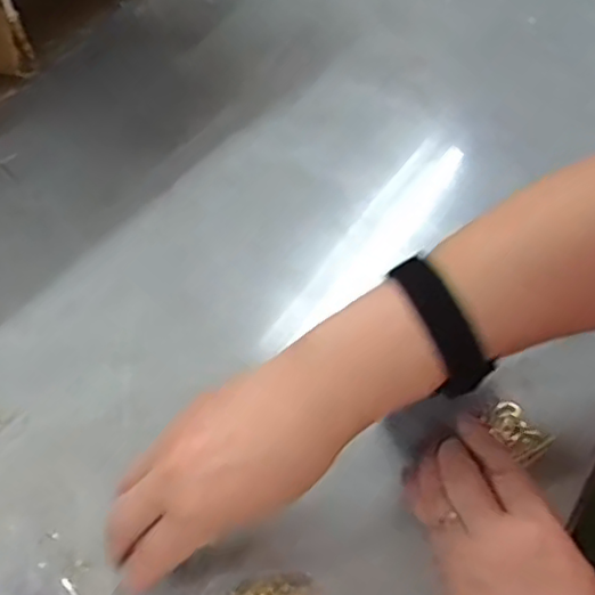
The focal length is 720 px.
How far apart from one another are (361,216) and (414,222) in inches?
1.61

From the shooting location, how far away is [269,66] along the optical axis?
67.0 centimetres

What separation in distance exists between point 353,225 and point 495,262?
218 mm

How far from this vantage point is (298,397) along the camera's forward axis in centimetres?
34.6

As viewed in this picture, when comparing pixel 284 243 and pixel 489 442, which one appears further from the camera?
pixel 284 243

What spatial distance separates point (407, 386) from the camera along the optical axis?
1.104ft

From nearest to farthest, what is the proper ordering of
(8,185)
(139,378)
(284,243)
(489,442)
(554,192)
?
1. (554,192)
2. (489,442)
3. (139,378)
4. (284,243)
5. (8,185)

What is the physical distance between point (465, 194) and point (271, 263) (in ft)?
0.522

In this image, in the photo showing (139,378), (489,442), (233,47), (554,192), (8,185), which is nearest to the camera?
(554,192)

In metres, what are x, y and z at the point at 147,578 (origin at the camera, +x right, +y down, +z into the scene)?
(-0.074, 0.140, 0.374)

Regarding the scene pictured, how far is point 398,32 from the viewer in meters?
0.666

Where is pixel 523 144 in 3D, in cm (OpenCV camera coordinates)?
(19.2, -13.1, 59.5)

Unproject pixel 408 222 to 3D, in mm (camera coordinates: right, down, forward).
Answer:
(85, -57, 541)

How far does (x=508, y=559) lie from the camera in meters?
0.343

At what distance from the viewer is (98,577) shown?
0.422m

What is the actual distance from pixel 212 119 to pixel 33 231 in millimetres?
180

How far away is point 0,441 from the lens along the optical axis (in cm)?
47.9

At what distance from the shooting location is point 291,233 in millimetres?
549

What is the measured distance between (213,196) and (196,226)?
0.114 feet

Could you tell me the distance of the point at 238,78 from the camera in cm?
66.4

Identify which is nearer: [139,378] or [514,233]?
[514,233]

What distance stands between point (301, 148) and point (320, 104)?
0.180 feet

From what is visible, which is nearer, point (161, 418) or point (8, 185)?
point (161, 418)
